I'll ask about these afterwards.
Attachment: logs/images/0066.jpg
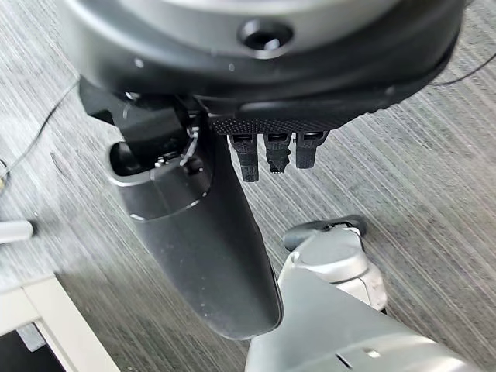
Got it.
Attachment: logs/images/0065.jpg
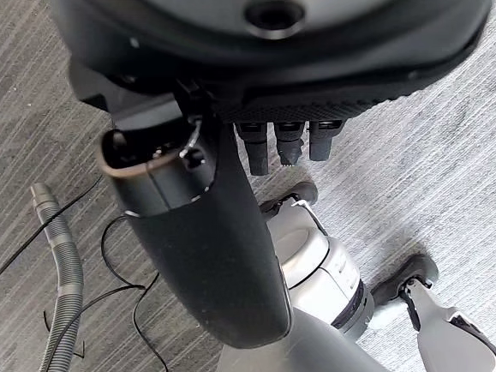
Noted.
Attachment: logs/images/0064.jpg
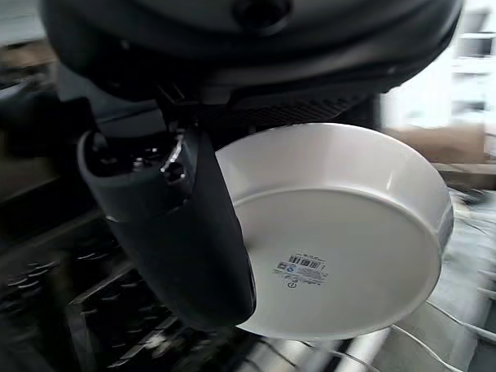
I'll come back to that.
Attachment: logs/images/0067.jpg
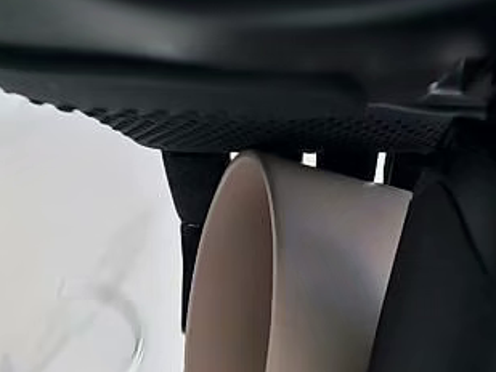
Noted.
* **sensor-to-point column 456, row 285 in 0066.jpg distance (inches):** 20
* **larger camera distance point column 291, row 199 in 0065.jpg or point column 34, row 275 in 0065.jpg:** point column 34, row 275 in 0065.jpg
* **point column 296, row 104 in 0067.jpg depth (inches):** 3
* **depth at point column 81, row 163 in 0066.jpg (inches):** 28
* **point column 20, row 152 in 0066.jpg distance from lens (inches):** 30
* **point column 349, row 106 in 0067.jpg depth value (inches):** 3
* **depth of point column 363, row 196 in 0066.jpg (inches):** 21
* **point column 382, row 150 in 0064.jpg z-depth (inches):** 4
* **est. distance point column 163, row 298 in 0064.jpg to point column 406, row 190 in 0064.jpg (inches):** 4
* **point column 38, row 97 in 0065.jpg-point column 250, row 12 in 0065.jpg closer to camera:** point column 250, row 12 in 0065.jpg
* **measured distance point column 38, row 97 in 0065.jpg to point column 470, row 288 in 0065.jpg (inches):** 42
